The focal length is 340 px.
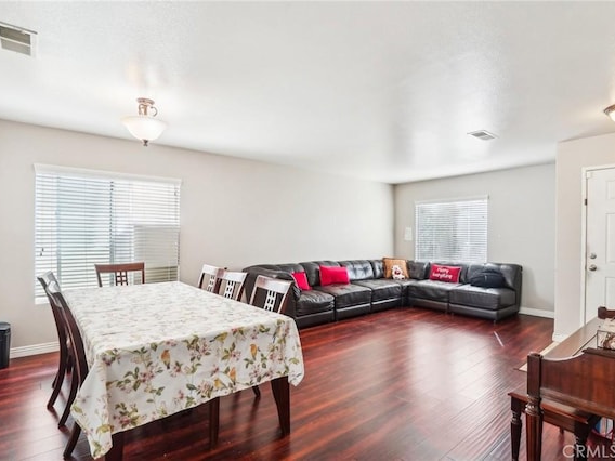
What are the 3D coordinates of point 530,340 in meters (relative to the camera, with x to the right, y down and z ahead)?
(2.72, 1.34, 4.09)

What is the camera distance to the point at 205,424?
2.34 m

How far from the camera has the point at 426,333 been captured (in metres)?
4.40

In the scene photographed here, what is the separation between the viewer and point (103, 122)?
3.58 m

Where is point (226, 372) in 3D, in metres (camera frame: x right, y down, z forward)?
(-0.43, 0.77, 1.87)

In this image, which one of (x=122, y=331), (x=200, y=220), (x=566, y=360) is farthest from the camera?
(x=200, y=220)

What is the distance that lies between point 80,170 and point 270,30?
122 inches

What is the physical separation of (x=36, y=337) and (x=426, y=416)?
394cm

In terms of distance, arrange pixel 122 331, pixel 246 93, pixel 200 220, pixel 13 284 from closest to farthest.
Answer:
pixel 122 331 < pixel 246 93 < pixel 13 284 < pixel 200 220

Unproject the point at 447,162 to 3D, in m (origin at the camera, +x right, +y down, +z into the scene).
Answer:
(2.18, -1.05, 5.24)

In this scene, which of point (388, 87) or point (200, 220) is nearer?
point (388, 87)

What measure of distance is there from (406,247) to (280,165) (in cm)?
343

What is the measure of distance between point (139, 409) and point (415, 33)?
7.78ft

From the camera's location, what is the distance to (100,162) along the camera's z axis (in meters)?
4.06

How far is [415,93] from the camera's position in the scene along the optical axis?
2.71m

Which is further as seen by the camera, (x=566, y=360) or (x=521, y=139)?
(x=521, y=139)

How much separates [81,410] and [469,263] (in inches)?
235

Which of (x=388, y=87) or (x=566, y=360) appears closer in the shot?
(x=566, y=360)

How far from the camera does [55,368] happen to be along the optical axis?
132 inches

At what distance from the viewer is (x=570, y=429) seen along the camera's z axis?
61.7 inches

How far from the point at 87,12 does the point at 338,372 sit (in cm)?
314

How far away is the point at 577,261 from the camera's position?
3896 millimetres

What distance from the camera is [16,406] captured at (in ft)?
8.55
